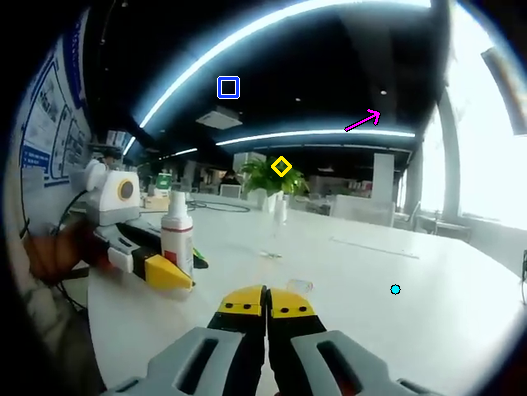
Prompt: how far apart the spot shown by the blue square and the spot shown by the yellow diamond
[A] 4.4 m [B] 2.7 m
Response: B

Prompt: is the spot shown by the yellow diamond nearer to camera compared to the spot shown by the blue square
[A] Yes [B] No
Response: A

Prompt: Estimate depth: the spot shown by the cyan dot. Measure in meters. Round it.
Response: 0.2 m

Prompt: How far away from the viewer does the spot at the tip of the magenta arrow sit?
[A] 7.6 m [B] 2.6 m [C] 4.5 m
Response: B

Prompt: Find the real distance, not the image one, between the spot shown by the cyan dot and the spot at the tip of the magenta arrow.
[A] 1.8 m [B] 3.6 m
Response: B

